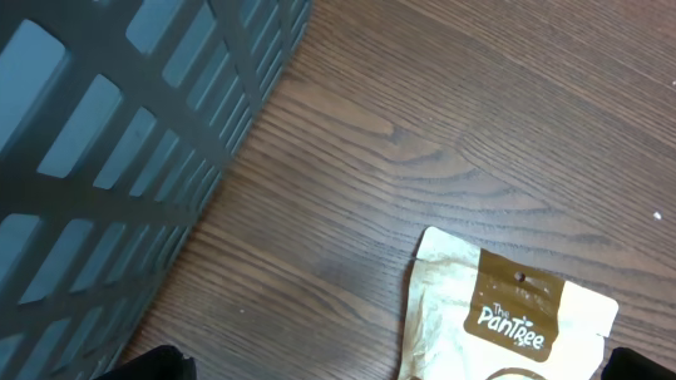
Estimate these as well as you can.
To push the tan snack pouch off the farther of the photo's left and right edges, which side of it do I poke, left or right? right
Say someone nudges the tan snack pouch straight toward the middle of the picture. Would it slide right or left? left
